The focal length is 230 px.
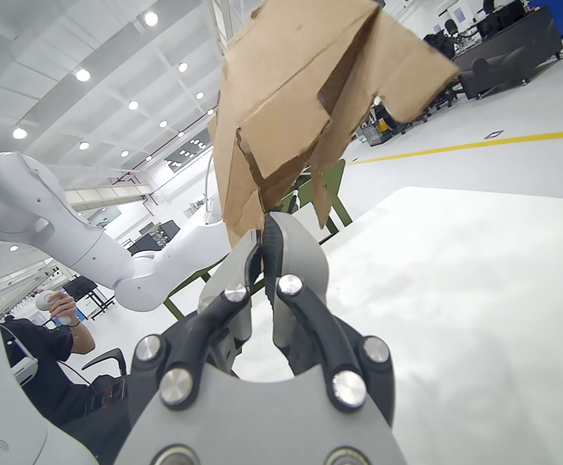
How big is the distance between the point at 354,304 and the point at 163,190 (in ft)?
20.12

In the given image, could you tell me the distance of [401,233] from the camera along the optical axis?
50.9 centimetres

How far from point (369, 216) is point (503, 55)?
371.4cm

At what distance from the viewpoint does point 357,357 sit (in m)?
0.07

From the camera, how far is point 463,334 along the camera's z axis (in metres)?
0.27

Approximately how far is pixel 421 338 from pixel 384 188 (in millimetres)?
2526

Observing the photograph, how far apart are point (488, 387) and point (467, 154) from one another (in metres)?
2.55

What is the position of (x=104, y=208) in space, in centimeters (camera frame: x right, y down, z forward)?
(-432.9, -56.8, 532.1)

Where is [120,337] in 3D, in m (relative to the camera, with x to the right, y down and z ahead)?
(-2.156, 1.406, 2.913)

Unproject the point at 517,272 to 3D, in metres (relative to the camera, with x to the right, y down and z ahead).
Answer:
(0.296, 0.050, 0.286)

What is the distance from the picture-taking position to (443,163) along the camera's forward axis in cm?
224.6

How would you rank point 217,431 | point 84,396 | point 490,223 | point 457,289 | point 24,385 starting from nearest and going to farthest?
1. point 217,431
2. point 457,289
3. point 490,223
4. point 24,385
5. point 84,396

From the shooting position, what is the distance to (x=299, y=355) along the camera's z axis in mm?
84

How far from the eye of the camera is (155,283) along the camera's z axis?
0.45 meters

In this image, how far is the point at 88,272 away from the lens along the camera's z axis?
0.41m

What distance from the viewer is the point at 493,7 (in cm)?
250.7

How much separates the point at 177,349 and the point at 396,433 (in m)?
0.28

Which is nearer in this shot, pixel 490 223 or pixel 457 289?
pixel 457 289

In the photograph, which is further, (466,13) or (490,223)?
(466,13)

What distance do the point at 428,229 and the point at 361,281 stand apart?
169 mm

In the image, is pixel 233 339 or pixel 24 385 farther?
pixel 24 385

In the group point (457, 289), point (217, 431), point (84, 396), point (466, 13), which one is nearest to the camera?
point (217, 431)

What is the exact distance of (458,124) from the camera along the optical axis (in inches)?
111.23
